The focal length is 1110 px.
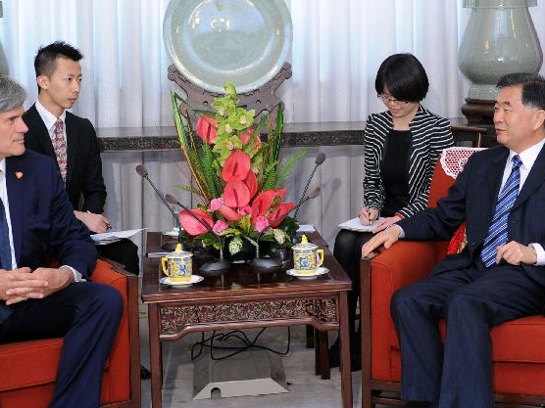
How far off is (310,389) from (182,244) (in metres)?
0.66

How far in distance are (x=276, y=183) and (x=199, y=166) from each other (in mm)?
260

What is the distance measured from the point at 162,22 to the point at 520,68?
5.11 ft

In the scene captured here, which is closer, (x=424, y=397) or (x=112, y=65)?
(x=424, y=397)

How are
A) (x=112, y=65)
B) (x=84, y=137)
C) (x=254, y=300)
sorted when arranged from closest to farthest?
(x=254, y=300), (x=84, y=137), (x=112, y=65)

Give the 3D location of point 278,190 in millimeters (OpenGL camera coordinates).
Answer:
(20, 42, -3450)

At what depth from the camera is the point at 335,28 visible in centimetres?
502

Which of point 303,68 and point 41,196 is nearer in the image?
point 41,196

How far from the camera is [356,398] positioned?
12.0 feet

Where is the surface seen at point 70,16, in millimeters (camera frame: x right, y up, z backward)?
(-882, 820, -4851)

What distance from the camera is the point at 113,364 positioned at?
125 inches

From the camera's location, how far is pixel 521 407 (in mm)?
3237

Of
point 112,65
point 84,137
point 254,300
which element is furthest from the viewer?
point 112,65

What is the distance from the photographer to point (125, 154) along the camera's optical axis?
16.3ft

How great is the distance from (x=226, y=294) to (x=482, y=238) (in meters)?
0.84

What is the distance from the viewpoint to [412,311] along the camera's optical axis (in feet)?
10.6

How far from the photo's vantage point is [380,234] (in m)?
3.49

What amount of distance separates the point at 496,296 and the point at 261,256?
740mm

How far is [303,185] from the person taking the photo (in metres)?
5.06

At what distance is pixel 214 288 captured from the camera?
3.19m

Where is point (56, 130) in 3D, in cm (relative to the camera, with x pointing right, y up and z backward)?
(-79, 27, -406)

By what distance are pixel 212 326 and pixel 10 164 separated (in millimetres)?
758

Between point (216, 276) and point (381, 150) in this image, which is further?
point (381, 150)
